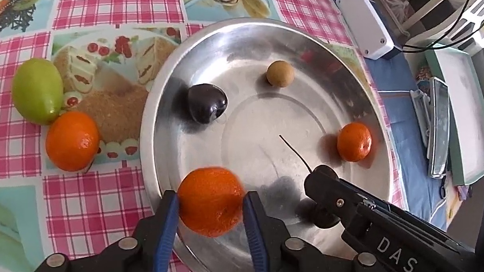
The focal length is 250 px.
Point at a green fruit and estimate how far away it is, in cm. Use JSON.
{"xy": [36, 85], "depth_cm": 12.3}
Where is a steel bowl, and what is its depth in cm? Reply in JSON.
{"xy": [231, 54], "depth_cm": 19.9}
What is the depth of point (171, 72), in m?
0.153
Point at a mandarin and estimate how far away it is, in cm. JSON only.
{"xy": [211, 193], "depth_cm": 11.5}
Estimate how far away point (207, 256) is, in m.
0.135
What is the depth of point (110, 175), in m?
0.154
